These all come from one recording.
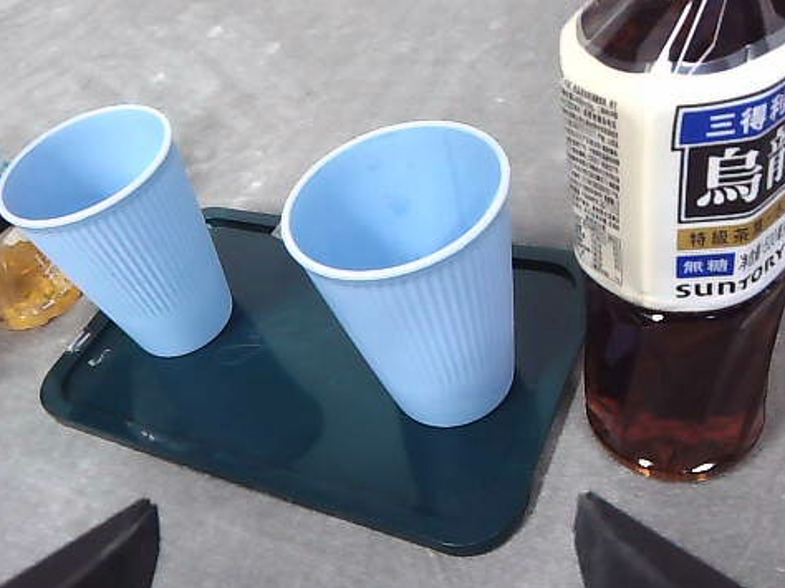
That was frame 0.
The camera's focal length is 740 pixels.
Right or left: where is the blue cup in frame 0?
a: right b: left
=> b: left
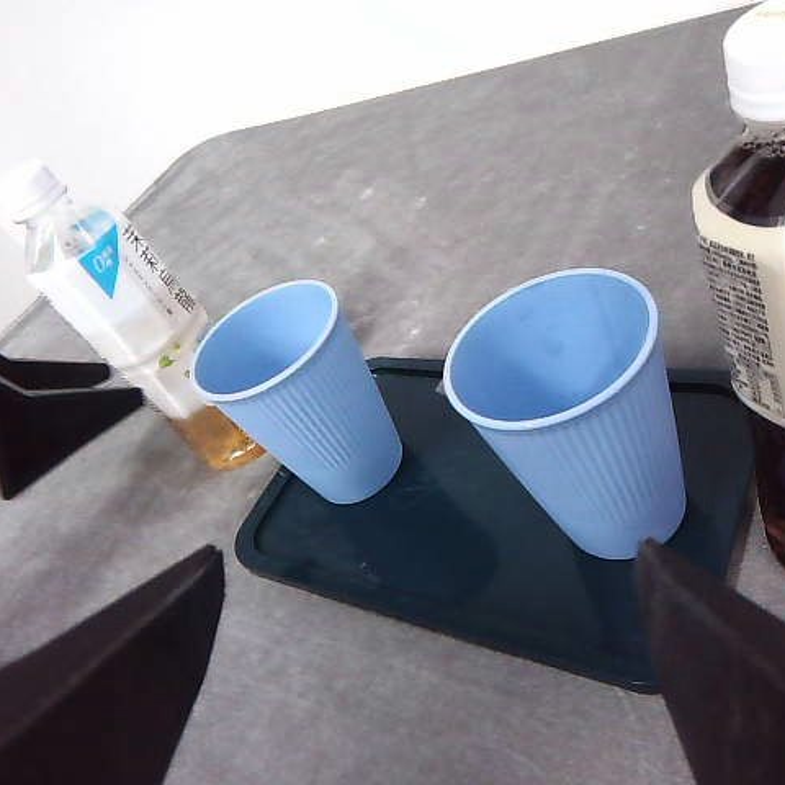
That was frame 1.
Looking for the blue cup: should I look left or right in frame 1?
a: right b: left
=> a: right
